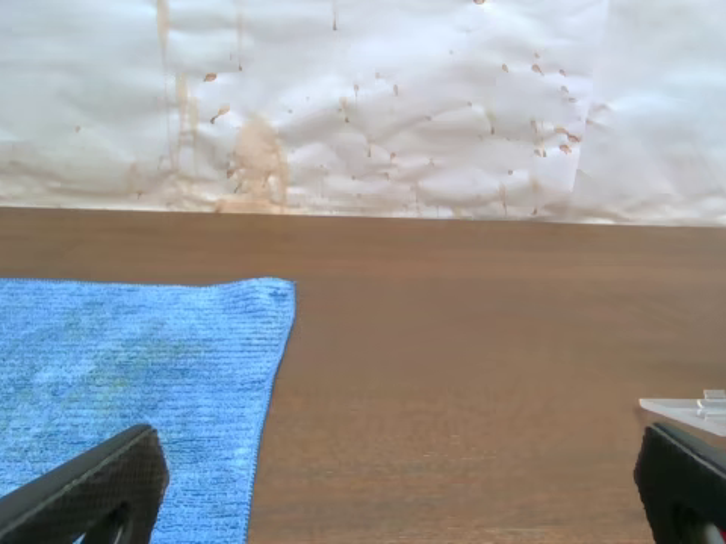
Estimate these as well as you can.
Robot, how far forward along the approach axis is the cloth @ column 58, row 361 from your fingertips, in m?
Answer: 0.208 meters.
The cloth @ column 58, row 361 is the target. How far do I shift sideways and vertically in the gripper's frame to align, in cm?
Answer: 26.1 centimeters to the left, 14.7 centimeters down.
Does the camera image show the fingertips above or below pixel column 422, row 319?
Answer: Below.
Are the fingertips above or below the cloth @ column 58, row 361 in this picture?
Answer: Below.
